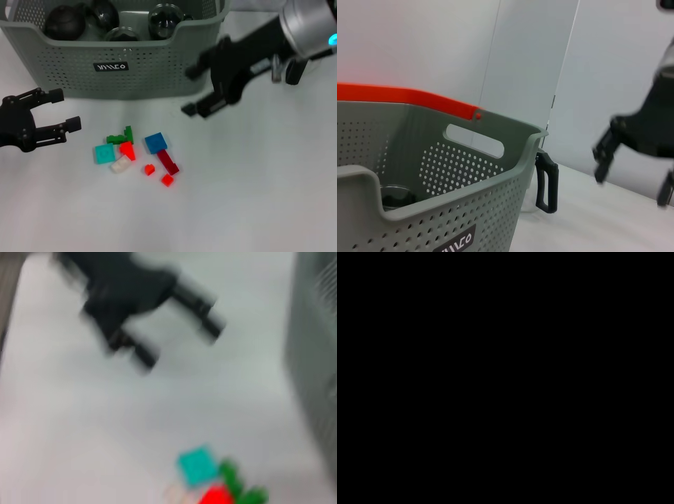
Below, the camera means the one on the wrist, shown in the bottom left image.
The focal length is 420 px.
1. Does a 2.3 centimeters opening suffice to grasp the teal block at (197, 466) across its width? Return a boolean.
false
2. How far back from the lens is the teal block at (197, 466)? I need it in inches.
15.2 inches
